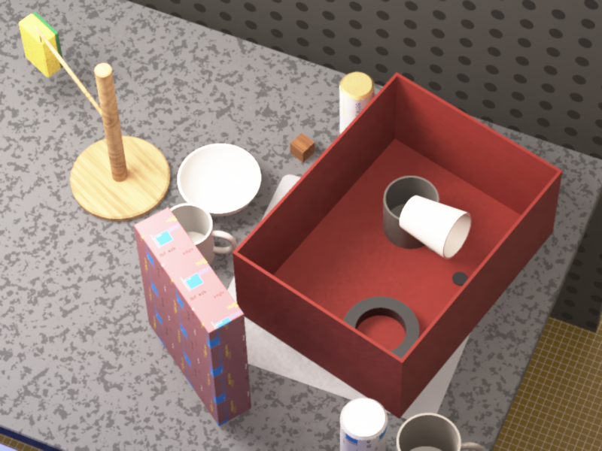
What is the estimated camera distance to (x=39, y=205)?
3.289 m

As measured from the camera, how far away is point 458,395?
10.167ft

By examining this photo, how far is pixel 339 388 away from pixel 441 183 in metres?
0.394

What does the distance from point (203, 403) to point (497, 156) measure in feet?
1.887

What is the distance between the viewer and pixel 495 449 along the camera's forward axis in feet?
12.611

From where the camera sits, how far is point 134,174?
10.826ft

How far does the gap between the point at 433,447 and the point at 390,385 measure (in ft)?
0.385

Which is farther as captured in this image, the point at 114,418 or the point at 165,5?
the point at 165,5

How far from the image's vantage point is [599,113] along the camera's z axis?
341.4 centimetres

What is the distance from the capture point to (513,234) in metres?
3.065

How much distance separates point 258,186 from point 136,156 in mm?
211

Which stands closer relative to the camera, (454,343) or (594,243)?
(454,343)

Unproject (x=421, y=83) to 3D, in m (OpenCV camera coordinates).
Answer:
(0.201, -0.238, 3.551)

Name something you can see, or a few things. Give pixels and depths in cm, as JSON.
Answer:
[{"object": "can", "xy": [363, 426], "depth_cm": 293.8}, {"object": "bowl", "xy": [219, 179], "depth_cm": 330.4}]

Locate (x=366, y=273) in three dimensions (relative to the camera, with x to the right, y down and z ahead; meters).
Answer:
(0.099, 0.072, 3.209)

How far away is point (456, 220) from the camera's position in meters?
3.079

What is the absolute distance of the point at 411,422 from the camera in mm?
2973

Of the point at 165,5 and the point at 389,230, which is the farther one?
the point at 165,5
